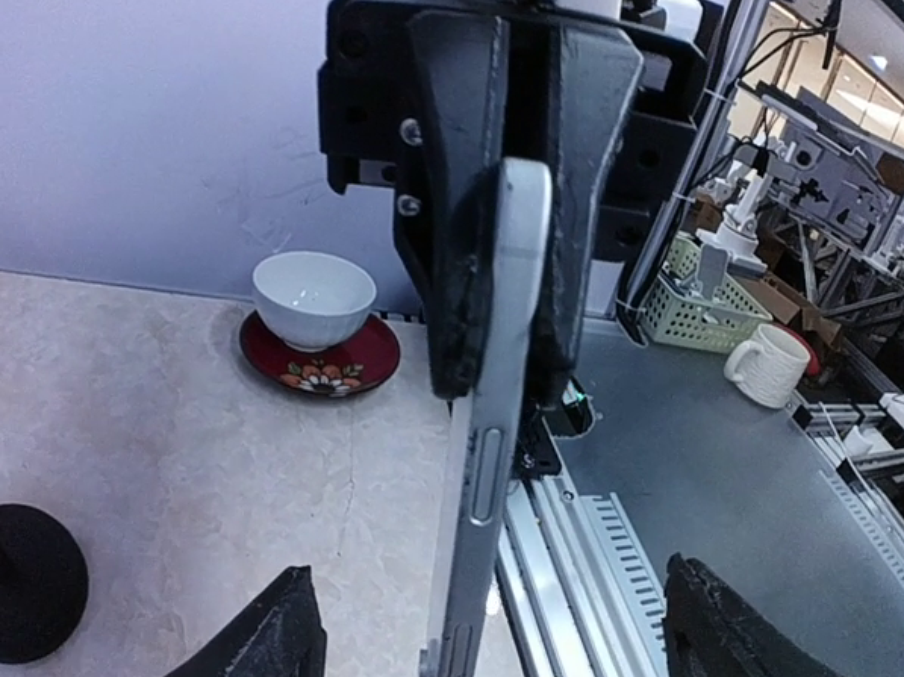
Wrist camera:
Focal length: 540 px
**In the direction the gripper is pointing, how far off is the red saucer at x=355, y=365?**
15 inches or so.

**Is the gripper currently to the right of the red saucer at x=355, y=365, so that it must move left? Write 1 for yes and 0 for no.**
1

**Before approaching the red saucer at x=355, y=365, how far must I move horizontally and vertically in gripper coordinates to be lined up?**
Go 5 inches left and 7 inches down.

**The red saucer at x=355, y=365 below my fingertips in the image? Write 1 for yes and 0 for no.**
0.

